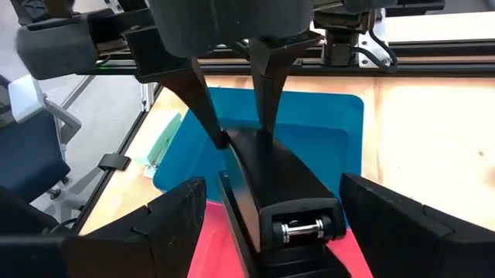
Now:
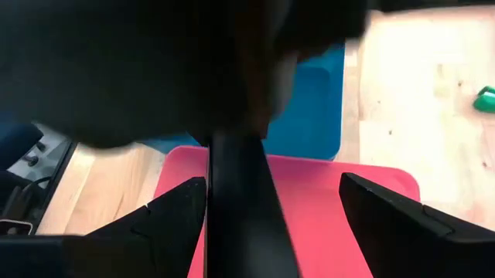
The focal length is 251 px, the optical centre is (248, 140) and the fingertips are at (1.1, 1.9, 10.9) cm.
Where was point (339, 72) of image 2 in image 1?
[358, 134]
